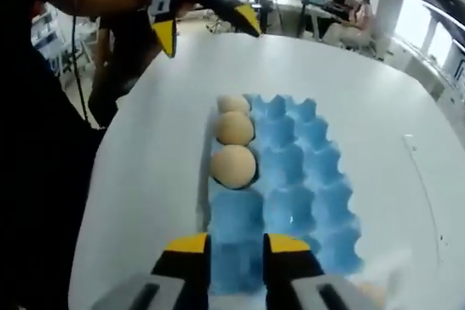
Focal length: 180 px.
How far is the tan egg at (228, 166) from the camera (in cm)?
16.0
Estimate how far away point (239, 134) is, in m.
0.178
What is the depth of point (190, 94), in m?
0.297
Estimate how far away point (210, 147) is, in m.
0.228
